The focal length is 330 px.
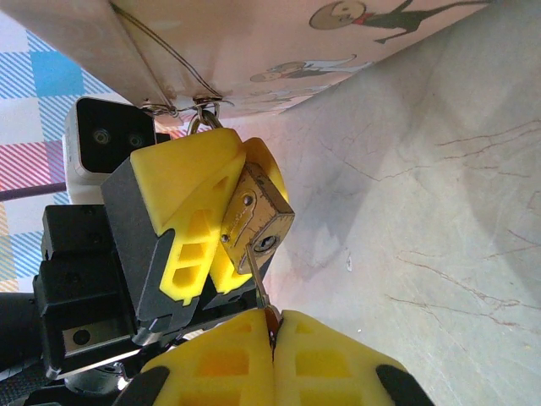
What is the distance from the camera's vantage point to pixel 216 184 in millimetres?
106

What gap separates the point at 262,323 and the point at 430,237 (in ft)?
0.216

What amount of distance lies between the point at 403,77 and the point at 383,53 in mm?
14

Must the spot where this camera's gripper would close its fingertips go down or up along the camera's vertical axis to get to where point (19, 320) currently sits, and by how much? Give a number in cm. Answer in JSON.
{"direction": "down", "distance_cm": 2.5}

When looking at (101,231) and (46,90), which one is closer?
(101,231)

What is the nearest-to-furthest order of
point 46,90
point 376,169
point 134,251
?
point 134,251 → point 376,169 → point 46,90

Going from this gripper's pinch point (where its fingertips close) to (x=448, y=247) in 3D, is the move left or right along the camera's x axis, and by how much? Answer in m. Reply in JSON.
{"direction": "right", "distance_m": 0.056}

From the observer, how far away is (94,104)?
17.2 cm

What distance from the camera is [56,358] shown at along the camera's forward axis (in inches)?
4.73

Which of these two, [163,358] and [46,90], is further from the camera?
[46,90]

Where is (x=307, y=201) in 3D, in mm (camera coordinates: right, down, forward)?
(27, -2, 221)

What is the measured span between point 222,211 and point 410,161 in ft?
0.221

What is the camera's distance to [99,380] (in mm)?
185

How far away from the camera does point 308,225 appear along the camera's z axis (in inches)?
8.86

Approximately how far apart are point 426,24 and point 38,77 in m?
0.776

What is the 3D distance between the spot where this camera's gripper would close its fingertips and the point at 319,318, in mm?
146

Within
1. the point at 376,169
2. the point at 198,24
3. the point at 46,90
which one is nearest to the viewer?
the point at 198,24

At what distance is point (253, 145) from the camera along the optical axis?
113 mm

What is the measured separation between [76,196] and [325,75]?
0.455 feet

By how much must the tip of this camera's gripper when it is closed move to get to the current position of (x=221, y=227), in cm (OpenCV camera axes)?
(-1.7, -2.7, 2.3)

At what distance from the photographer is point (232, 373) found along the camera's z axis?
7.4 cm

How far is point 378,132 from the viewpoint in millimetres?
132

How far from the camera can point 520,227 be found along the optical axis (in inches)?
3.14

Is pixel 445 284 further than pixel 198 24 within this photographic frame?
Yes

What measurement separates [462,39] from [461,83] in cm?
1.1

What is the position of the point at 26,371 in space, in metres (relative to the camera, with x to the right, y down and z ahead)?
(-0.122, 0.085, 0.167)

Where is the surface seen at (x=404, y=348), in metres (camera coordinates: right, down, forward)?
(0.056, 0.059, 0.135)
